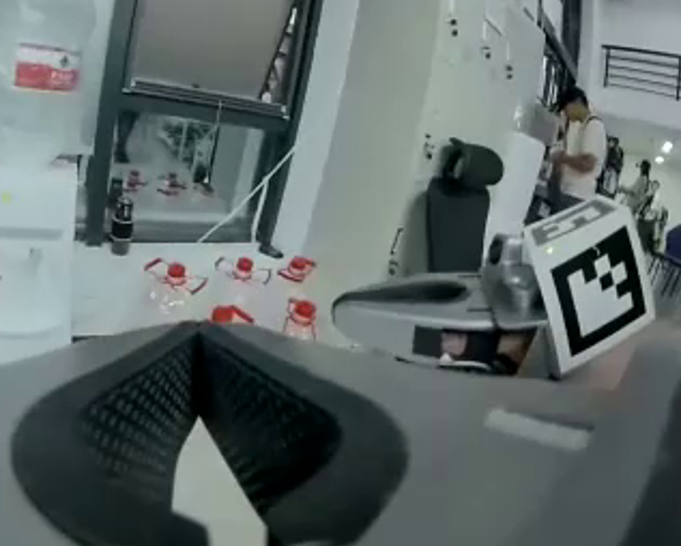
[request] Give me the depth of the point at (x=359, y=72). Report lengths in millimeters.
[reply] 1241 millimeters
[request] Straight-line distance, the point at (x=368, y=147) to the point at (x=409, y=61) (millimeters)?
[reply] 363 millimeters
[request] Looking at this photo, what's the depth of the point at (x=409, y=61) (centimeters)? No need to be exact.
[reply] 109 centimeters
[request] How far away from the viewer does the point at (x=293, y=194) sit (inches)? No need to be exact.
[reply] 64 inches
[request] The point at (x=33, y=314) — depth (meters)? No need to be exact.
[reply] 0.62 meters
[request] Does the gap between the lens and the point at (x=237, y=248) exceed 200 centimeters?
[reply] no
